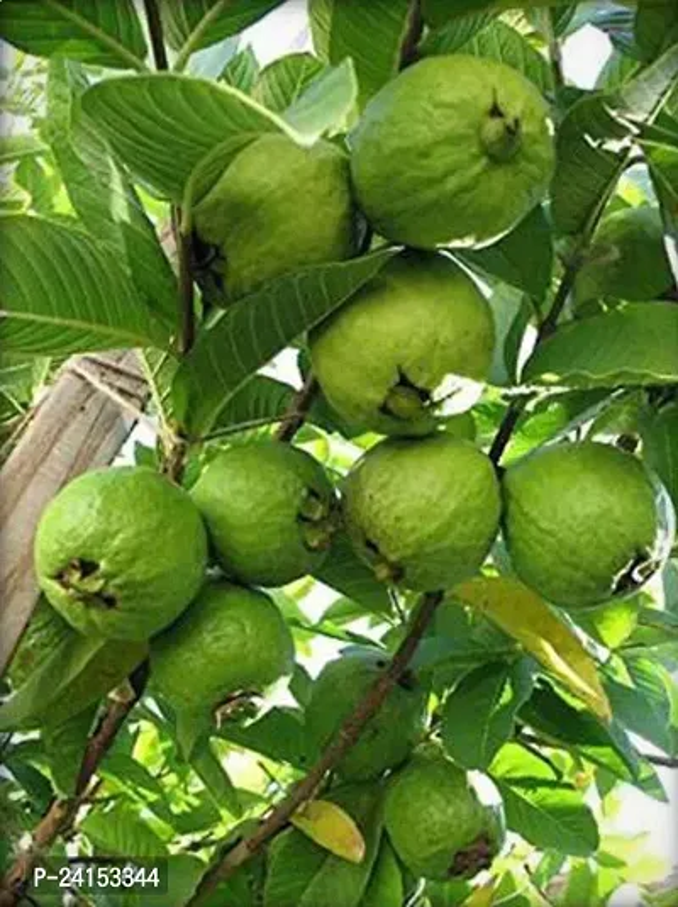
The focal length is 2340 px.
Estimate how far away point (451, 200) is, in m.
0.804
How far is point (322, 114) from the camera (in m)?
0.703
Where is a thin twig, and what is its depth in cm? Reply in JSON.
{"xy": [326, 758], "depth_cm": 94.5}
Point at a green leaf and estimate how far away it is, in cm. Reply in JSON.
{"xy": [105, 192], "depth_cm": 87.7}
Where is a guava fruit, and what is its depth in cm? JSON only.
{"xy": [451, 153], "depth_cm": 80.1}
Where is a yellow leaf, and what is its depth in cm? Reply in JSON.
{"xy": [538, 634], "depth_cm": 92.3}
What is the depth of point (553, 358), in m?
0.880
